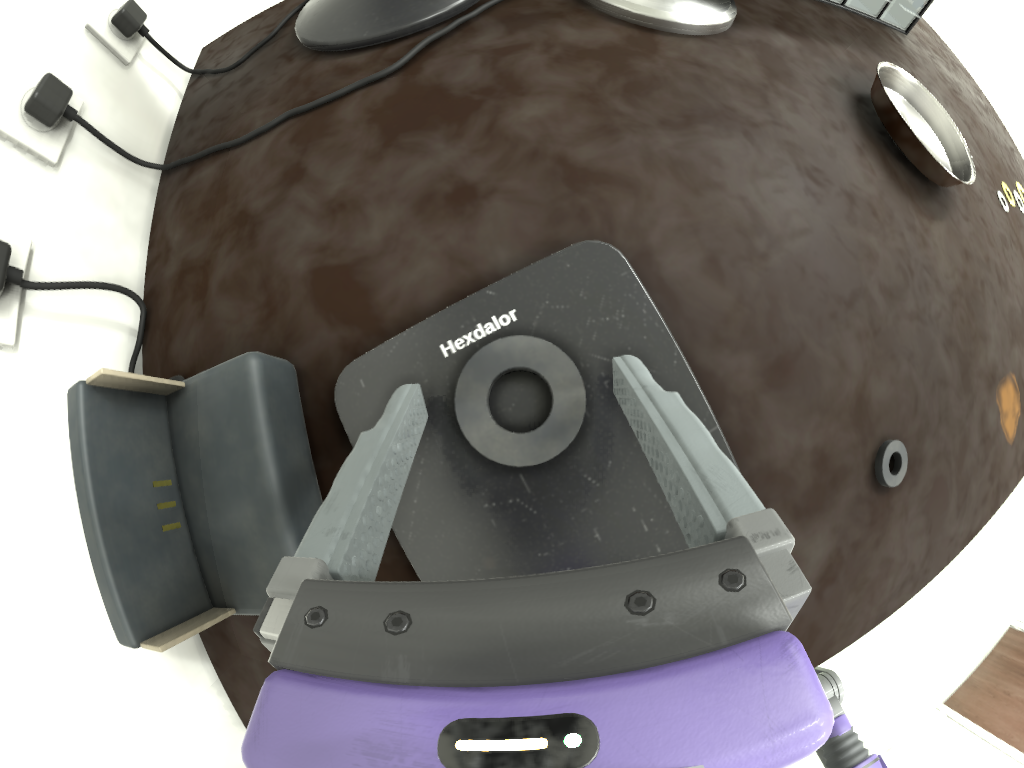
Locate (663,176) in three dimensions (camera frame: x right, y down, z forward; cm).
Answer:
(9.5, -13.0, 21.6)

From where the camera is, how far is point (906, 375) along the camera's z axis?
190 mm

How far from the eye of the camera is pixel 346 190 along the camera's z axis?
0.751ft

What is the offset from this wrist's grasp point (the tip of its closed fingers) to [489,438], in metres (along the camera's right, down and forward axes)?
(-0.013, 0.023, 0.011)

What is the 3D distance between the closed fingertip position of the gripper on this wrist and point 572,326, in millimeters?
46

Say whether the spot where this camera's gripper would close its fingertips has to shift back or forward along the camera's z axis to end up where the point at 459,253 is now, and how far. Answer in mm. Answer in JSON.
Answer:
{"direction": "forward", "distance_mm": 50}

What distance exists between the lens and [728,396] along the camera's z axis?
0.654ft

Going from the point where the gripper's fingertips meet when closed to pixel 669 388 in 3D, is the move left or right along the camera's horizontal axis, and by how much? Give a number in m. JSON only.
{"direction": "right", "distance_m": 0.074}

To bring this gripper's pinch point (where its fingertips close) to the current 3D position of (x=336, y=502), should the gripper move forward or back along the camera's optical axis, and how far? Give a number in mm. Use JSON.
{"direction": "back", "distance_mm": 71}

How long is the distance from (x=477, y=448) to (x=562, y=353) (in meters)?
0.058

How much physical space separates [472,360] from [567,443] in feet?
0.189

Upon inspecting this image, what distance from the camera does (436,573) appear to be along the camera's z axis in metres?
0.181

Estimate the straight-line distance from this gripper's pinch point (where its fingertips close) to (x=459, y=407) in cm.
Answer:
3.1

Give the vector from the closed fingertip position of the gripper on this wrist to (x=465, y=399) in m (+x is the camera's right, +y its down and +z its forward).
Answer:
(-0.024, 0.005, 0.014)

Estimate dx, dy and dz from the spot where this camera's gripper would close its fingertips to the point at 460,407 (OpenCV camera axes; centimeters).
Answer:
(-2.6, 0.9, 1.4)

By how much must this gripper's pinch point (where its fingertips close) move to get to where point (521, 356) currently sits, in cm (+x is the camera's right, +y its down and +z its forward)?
(0.2, -1.4, 1.4)

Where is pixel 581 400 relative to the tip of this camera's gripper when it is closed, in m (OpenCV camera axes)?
(0.029, 0.006, 0.010)

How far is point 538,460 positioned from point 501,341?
0.186ft

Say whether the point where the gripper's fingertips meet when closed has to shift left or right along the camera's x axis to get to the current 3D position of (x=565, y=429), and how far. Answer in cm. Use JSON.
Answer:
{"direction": "right", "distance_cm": 2.2}

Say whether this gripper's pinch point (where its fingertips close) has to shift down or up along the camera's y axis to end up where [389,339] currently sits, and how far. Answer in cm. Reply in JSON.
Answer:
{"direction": "up", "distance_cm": 2.6}
